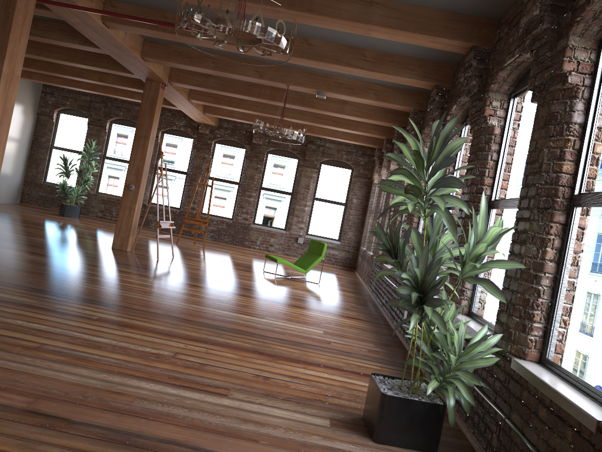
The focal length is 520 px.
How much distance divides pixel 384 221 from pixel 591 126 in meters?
7.46

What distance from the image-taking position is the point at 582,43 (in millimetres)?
3195

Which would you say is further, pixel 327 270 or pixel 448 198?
pixel 327 270

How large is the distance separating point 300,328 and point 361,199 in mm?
8390

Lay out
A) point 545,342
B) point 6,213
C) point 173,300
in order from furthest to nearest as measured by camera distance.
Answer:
point 6,213 → point 173,300 → point 545,342

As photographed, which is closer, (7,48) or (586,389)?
(586,389)

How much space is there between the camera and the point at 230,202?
46.8ft

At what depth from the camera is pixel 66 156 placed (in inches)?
530

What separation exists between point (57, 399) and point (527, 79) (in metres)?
4.13

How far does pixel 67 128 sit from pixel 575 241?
557 inches

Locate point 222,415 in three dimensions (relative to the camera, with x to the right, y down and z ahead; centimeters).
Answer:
(-48, 130, 317)

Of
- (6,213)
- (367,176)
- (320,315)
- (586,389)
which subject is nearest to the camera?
(586,389)

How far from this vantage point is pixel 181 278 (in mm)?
7623

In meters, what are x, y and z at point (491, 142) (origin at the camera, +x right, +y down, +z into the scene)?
(1.71, -0.53, 4.66)

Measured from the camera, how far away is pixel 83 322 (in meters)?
4.53

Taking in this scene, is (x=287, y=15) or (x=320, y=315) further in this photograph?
(x=320, y=315)

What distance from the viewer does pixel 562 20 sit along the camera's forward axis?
3.33 metres

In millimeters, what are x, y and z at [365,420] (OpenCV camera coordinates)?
(431, 1461, 3485)

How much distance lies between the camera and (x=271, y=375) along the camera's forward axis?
13.5 feet

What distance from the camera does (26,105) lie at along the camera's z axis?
1368 centimetres

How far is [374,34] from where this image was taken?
503 centimetres

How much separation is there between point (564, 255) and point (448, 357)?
943 mm

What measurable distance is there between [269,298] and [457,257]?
3365 mm
